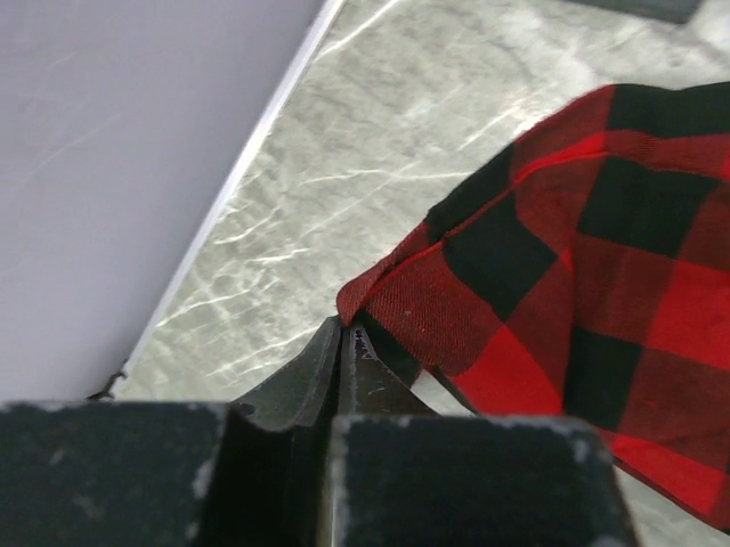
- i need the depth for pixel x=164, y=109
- 23.6 centimeters or so.
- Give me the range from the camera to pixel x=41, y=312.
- The camera is 27.7 centimeters from pixel x=41, y=312.
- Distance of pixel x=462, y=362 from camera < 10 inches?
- yep
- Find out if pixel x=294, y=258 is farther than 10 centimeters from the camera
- yep
